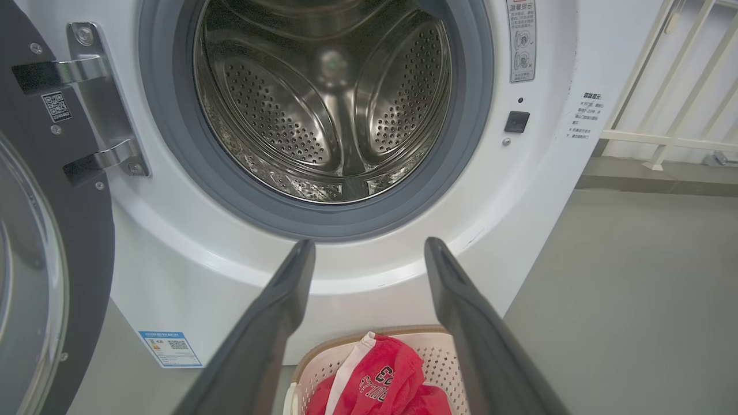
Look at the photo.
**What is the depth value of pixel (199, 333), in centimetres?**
42.8 cm

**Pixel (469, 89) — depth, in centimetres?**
26.8 cm

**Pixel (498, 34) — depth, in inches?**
9.6 in

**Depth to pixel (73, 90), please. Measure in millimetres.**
206 mm

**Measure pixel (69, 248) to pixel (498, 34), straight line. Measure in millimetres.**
398 mm

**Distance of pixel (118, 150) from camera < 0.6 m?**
yes

